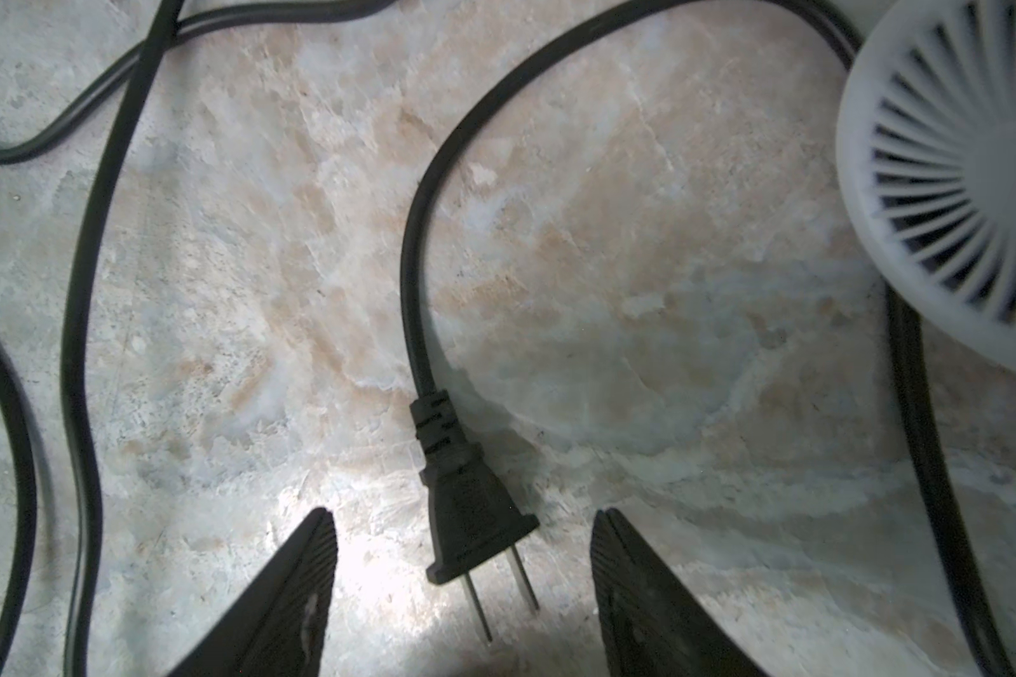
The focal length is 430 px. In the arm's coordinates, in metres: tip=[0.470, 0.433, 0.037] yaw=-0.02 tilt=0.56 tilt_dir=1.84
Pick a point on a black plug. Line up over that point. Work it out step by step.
Black plug: pixel (478, 524)
Spot straight below the gripper: (464, 522)
Error right in the picture ≈ 0.004 m
Error up in the picture ≈ -0.001 m
Picture right, in the arm's axes = (cos(yaw), sin(yaw)) = (cos(-0.02), sin(-0.02)) = (1.000, -0.020)
Picture up, in the arm's axes = (-sin(yaw), cos(yaw)) = (0.020, 1.000)
Move = error right · picture right + error up · picture up = 0.004 · (1.000, -0.020) + (-0.001) · (0.020, 1.000) = (0.004, -0.001) m
New position = tip + move = (0.470, 0.433) + (0.004, -0.001) = (0.474, 0.432) m
Distance to move = √(0.004² + (-0.001)²) = 0.004 m
Lined up before the move (within 0.02 m)? 0.004 < 0.02, so yes
